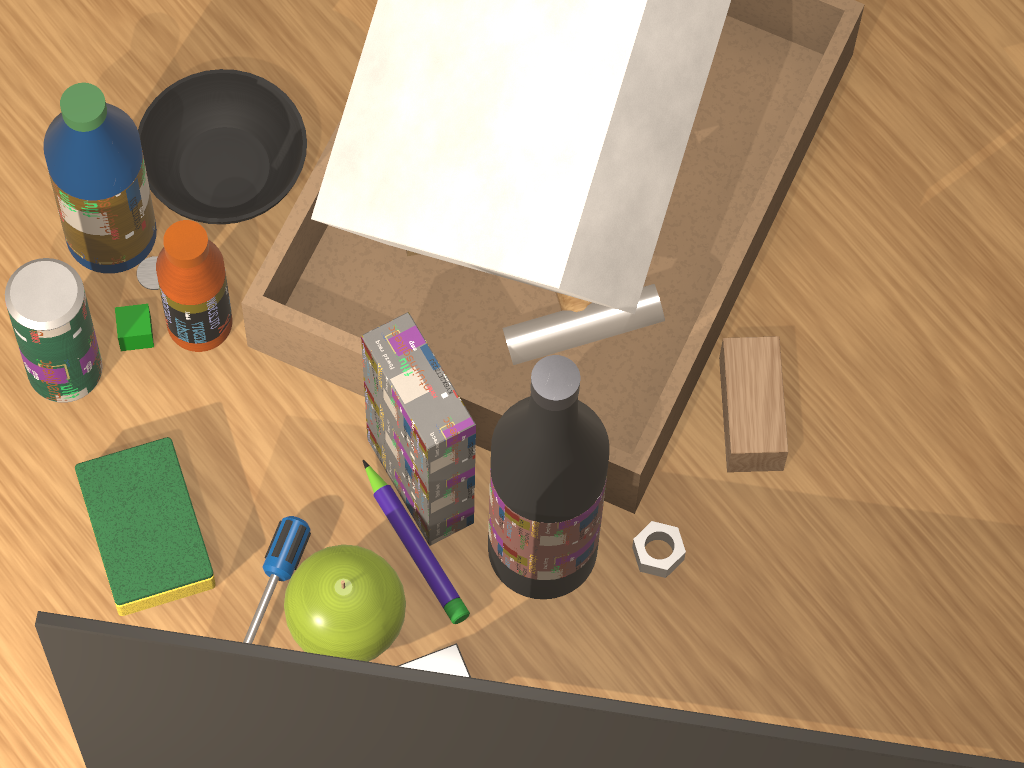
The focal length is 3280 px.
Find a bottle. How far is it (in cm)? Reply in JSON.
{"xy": [99, 182], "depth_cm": 221.7}
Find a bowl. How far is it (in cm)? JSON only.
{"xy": [222, 146], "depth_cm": 238.3}
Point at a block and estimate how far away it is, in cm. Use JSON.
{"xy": [134, 327], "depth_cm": 230.4}
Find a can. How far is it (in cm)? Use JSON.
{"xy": [54, 329], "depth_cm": 218.8}
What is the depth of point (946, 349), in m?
2.335
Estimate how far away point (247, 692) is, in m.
1.763
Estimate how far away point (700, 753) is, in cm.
173.8
